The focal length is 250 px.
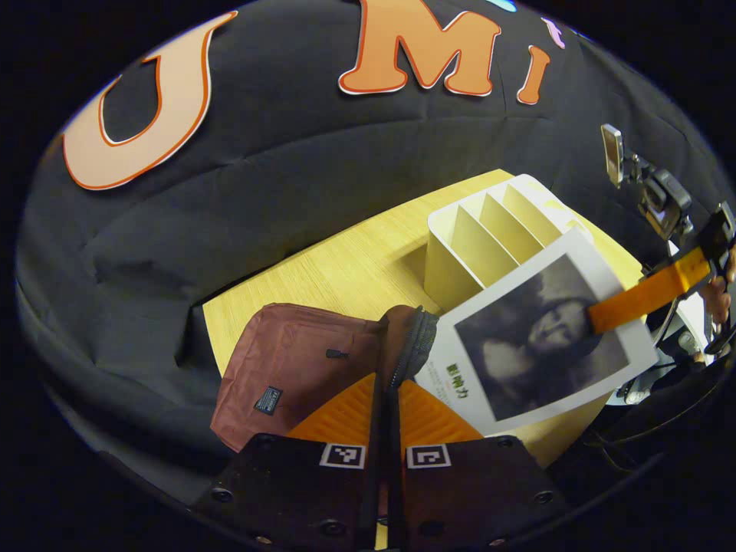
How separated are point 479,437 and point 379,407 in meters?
0.050

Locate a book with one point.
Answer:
(541, 336)

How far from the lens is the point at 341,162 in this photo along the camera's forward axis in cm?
40.5

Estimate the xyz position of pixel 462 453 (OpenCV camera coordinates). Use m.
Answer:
(0.031, 0.068, 0.057)

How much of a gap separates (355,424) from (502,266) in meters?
0.390

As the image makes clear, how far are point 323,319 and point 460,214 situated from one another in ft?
1.028

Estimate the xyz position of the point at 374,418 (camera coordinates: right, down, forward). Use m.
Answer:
(0.002, 0.072, 0.091)

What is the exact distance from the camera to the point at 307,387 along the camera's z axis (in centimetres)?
31.6

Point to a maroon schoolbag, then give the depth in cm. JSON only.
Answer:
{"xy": [289, 368], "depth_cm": 33.1}

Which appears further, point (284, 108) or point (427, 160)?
point (427, 160)

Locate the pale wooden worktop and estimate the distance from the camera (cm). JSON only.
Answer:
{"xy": [351, 267], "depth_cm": 56.6}

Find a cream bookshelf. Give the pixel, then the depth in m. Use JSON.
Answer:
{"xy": [480, 229], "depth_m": 0.383}

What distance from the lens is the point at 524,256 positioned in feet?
1.329

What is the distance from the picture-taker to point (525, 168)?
2.713 ft

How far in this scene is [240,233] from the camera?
42.1 centimetres

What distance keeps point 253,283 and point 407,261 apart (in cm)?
38.0

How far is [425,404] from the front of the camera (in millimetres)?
103

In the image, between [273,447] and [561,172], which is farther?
[561,172]

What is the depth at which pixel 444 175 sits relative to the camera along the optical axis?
639 mm

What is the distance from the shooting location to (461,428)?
7.8 centimetres

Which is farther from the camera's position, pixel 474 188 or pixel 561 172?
pixel 561 172
